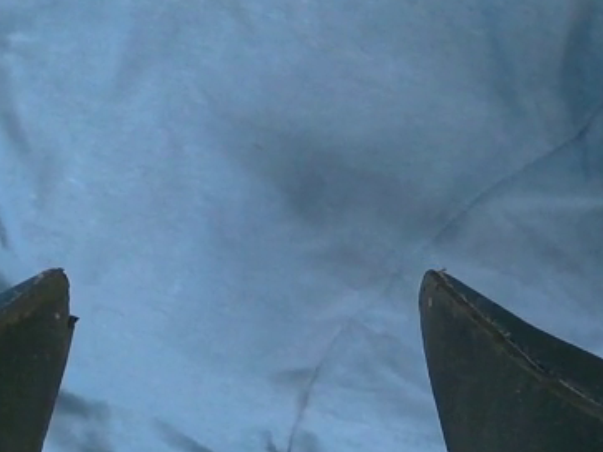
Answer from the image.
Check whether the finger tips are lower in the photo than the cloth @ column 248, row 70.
Yes.

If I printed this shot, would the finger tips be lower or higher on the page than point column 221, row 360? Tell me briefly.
In the shot, the finger tips appear higher than point column 221, row 360.

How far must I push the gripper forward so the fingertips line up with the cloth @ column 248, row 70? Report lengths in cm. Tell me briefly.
That'd be 7.1 cm.

